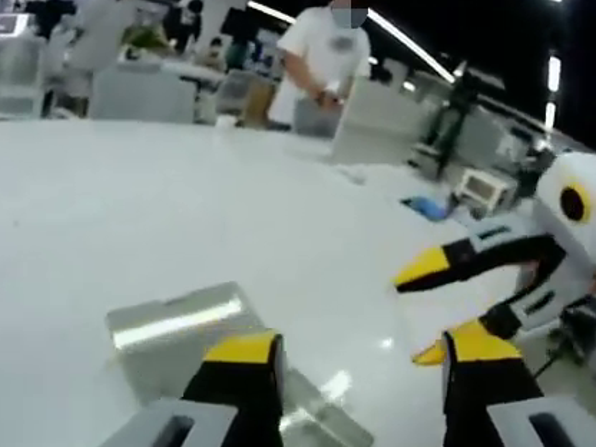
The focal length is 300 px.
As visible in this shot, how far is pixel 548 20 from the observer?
81.88 inches

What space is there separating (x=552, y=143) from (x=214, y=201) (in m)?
6.083

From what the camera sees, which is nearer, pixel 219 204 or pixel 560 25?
pixel 219 204

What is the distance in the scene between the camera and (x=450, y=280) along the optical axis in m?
0.191

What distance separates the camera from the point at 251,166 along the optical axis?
3.018 feet

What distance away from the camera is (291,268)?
0.534 meters

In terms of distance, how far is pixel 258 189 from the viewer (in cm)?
78.4

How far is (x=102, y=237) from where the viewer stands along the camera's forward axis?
1.413 feet

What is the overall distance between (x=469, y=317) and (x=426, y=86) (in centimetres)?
517.7

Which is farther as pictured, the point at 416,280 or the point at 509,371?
the point at 416,280

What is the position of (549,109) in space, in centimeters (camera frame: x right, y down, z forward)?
(460.1, -210.9, 395.0)

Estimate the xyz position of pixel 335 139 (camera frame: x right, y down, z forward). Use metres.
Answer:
(0.145, -0.331, 1.171)

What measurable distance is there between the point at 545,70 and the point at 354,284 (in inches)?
198.34

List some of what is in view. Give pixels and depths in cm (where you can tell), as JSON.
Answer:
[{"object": "fixture", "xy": [194, 335], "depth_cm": 28.7}, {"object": "table", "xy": [58, 214]}, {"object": "white shirt", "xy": [323, 56], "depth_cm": 142.8}]

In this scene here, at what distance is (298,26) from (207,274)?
1.439 m

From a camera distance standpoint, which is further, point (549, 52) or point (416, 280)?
point (549, 52)

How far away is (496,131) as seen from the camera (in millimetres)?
4417

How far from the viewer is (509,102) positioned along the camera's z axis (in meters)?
4.513
